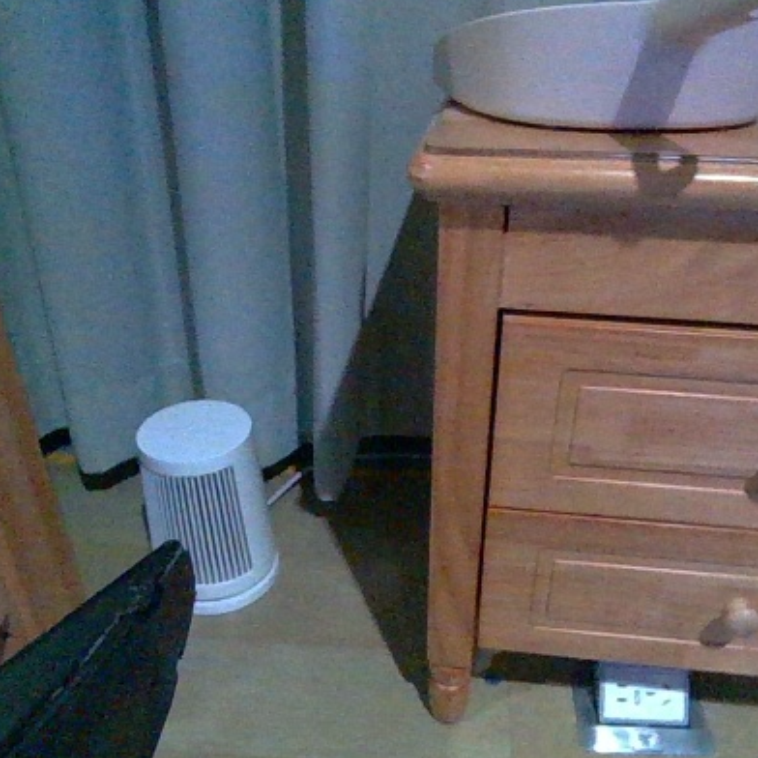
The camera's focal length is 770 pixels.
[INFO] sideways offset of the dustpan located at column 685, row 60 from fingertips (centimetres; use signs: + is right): +12.7
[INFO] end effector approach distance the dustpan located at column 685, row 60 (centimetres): 36.4
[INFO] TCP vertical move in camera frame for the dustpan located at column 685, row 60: up
